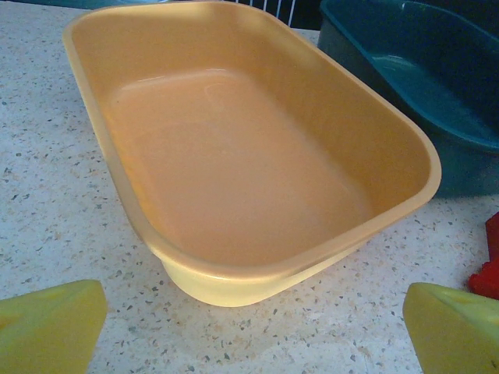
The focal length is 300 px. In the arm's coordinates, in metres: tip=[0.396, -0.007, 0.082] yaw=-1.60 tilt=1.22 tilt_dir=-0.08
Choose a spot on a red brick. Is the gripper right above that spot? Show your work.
Red brick: at (490, 265)
Going straight down, the gripper lands at: (234, 357)
Gap right in the picture: about 0.152 m
Gap up in the picture: about 0.053 m
Picture right, in the arm's axes = (cos(yaw), sin(yaw)) = (cos(-1.60), sin(-1.60)) = (-0.029, -1.000)
Picture up, in the arm's axes = (-sin(yaw), cos(yaw)) = (1.000, -0.029)
Move = gap right * picture right + gap up * picture up = 0.152 * (-0.029, -1.000) + 0.053 * (1.000, -0.029) = (0.049, -0.154) m
New position = tip + move = (0.396, -0.007) + (0.049, -0.154) = (0.445, -0.161) m
Distance to move = sqrt(0.049^2 + (-0.154)^2) = 0.162 m
Lined up (within 0.02 m)? 0.162 >= 0.02, so no
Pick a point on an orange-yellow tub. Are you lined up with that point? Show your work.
Orange-yellow tub: at (234, 156)
Going straight down, the gripper lands at: (234, 357)
Gap right in the picture: about -0.007 m
Gap up in the picture: about 0.136 m
Picture right, in the arm's axes = (cos(yaw), sin(yaw)) = (cos(-1.60), sin(-1.60)) = (-0.029, -1.000)
Picture up, in the arm's axes = (-sin(yaw), cos(yaw)) = (1.000, -0.029)
Move = gap right * picture right + gap up * picture up = -0.007 * (-0.029, -1.000) + 0.136 * (1.000, -0.029) = (0.136, 0.003) m
New position = tip + move = (0.396, -0.007) + (0.136, 0.003) = (0.532, -0.004) m
Distance to move = sqrt(0.136^2 + 0.003^2) = 0.136 m
Lined up (within 0.02 m)? 0.136 >= 0.02, so no
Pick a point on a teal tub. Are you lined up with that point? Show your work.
Teal tub: at (421, 86)
Going straight down, the gripper lands at: (234, 357)
Gap right in the picture: about 0.197 m
Gap up in the picture: about 0.281 m
Picture right, in the arm's axes = (cos(yaw), sin(yaw)) = (cos(-1.60), sin(-1.60)) = (-0.029, -1.000)
Picture up, in the arm's axes = (-sin(yaw), cos(yaw)) = (1.000, -0.029)
Move = gap right * picture right + gap up * picture up = 0.197 * (-0.029, -1.000) + 0.281 * (1.000, -0.029) = (0.275, -0.205) m
New position = tip + move = (0.396, -0.007) + (0.275, -0.205) = (0.671, -0.212) m
Distance to move = sqrt(0.275^2 + (-0.205)^2) = 0.343 m
Lined up (within 0.02 m)? 0.343 >= 0.02, so no
